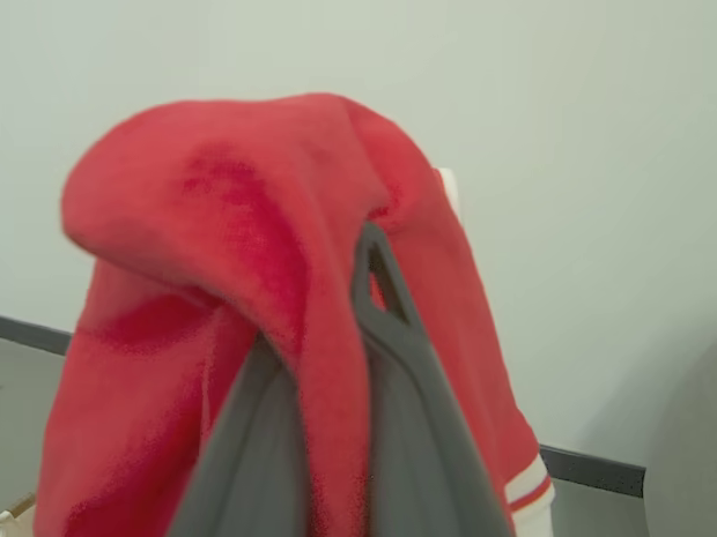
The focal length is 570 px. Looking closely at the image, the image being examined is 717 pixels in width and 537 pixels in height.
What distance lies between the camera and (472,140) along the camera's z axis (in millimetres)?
534

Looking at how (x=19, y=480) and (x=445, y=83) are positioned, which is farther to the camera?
(x=19, y=480)

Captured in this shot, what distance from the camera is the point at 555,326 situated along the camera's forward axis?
611 mm

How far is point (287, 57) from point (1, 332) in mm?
688

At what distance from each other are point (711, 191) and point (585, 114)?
0.404 ft

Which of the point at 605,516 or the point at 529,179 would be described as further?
the point at 605,516

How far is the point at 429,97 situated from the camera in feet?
1.714

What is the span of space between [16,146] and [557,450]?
29.83 inches

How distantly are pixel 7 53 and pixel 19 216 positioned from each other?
0.230 metres

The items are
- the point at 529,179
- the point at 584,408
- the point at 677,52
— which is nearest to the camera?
the point at 677,52

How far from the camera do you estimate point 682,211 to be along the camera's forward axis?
20.34 inches

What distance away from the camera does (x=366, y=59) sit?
0.520 metres

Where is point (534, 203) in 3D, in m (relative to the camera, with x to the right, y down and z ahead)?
(0.164, -0.061, 0.550)

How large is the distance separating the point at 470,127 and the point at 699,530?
0.355 metres

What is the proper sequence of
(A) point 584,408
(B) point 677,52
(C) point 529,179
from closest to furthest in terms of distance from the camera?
(B) point 677,52, (C) point 529,179, (A) point 584,408

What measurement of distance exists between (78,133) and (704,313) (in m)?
0.693

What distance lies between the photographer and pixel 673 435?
51.3cm

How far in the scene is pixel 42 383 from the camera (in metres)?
0.815

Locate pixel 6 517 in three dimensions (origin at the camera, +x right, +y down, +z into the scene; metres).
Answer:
(-0.293, 0.209, 0.467)

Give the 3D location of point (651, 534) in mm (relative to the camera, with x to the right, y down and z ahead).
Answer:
(254, 231, 535)

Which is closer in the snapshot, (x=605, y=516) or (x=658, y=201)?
(x=658, y=201)

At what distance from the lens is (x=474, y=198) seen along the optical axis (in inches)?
22.10

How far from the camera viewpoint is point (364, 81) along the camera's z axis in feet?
1.741
